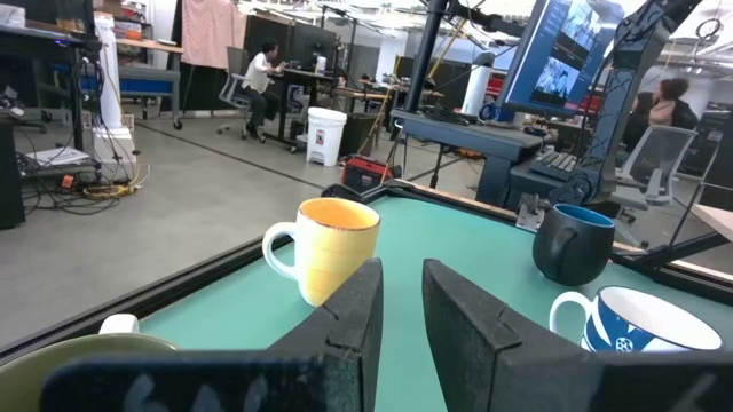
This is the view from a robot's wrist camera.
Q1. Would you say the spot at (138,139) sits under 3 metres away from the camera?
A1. no

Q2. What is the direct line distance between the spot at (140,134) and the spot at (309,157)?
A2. 2.09 metres

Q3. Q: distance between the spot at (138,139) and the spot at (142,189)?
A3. 1.73 metres

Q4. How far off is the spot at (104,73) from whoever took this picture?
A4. 2.94 metres

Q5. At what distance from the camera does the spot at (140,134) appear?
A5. 4.53 metres

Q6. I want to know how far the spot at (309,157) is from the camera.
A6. 4.71 metres

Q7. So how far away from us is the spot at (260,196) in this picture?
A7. 3.27 metres

